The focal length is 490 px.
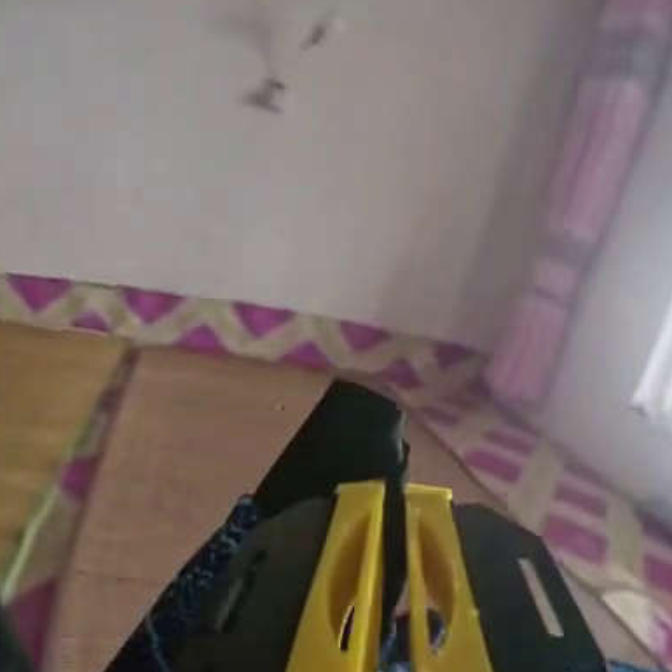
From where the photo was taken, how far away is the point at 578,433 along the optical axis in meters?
1.83

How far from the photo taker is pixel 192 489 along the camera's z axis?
97.1 cm

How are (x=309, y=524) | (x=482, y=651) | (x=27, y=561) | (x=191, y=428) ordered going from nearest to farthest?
1. (x=482, y=651)
2. (x=309, y=524)
3. (x=27, y=561)
4. (x=191, y=428)

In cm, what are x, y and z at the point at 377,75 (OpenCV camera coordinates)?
(13.4, -104.9, 190.1)

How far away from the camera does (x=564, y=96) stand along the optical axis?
2.08 meters

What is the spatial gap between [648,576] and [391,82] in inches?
76.93

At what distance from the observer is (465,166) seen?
2.07 meters

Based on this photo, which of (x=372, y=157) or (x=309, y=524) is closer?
(x=309, y=524)

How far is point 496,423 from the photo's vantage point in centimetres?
196.5

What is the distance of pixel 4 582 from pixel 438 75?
2.16 metres

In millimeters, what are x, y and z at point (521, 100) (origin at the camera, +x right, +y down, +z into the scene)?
(762, -1088, 2044)

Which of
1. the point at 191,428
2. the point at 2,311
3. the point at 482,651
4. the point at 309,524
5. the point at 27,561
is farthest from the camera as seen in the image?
the point at 2,311

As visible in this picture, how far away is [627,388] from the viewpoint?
5.546ft

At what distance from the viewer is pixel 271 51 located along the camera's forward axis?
179.4 cm

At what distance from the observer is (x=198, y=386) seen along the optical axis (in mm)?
1568

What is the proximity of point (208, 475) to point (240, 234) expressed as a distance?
3.722 ft

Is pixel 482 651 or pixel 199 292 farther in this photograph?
pixel 199 292

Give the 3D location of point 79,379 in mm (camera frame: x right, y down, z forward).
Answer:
(-764, 89, 1392)

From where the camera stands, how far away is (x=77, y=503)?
82.8 cm

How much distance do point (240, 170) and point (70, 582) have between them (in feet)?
5.22

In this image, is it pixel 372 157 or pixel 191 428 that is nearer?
pixel 191 428

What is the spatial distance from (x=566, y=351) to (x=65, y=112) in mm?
2197

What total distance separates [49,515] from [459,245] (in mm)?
1879
